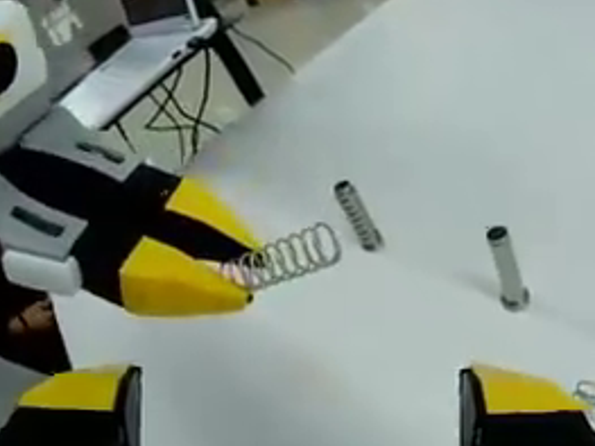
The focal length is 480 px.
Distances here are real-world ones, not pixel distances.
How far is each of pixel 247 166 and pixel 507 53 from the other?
324mm

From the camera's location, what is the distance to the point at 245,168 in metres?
0.555

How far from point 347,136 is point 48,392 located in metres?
0.436

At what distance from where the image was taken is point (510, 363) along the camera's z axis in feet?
0.759

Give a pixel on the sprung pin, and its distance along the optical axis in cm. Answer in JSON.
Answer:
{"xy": [356, 216], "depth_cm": 33.1}

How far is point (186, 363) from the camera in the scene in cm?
35.4

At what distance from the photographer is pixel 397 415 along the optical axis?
0.243 meters

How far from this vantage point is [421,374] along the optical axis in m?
0.255

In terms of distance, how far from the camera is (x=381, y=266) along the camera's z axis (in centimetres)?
33.5

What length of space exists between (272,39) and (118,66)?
3.347m

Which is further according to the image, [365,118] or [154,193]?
[365,118]

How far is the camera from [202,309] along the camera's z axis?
6.90 inches

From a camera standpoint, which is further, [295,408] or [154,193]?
[295,408]

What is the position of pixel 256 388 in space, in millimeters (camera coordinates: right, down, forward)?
(-26, 110, 304)

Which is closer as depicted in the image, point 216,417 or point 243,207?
point 216,417

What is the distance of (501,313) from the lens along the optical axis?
25.7cm

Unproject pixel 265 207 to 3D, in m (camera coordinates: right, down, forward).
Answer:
(-0.031, -0.015, 0.469)

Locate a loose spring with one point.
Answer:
(587, 395)

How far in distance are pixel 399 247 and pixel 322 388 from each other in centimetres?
11.6
